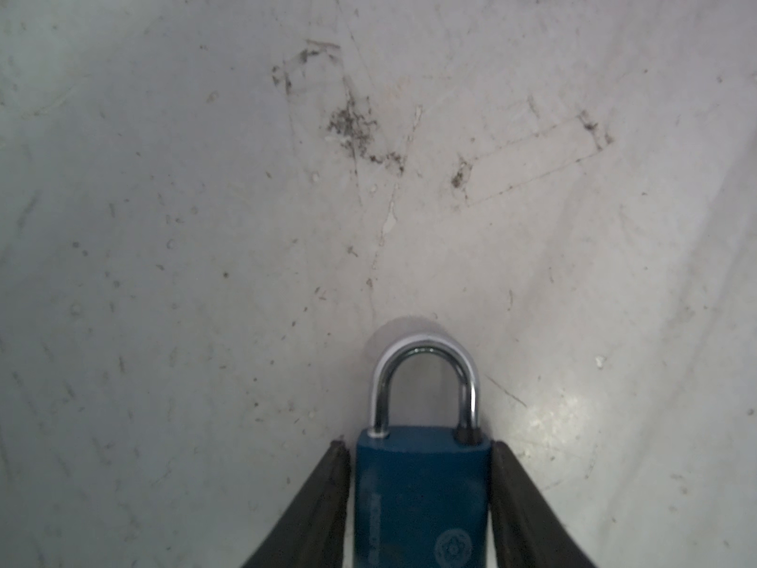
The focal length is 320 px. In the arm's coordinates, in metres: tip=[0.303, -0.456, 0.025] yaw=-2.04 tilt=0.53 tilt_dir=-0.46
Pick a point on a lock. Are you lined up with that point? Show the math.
Lock: pixel (420, 496)
Where the gripper would land: (418, 464)
Offset right in the picture ≈ 0.000 m
Offset up in the picture ≈ -0.003 m
Picture right, in the arm's axes = (cos(yaw), sin(yaw)) = (cos(-2.04), sin(-2.04)) = (-0.452, -0.892)
Picture up, in the arm's axes = (-sin(yaw), cos(yaw)) = (0.892, -0.452)
Move = offset right × picture right + offset up × picture up = 0.000 × (-0.452, -0.892) + (-0.003) × (0.892, -0.452) = (-0.003, 0.001) m
Target = tip + move = (0.303, -0.456) + (-0.003, 0.001) = (0.300, -0.455) m
Distance to move = √((-0.003)² + 0.001²) = 0.003 m
Lined up (within 0.02 m)? 0.003 < 0.02, so yes
